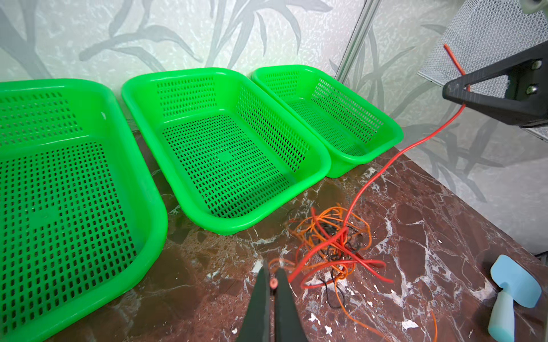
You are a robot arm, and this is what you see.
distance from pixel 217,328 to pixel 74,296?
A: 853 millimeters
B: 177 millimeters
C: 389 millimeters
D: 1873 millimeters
B
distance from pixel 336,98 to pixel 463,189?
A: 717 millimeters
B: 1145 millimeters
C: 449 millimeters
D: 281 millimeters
C
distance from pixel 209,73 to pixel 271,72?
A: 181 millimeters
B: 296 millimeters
A
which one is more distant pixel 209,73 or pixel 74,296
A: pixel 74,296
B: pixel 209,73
B
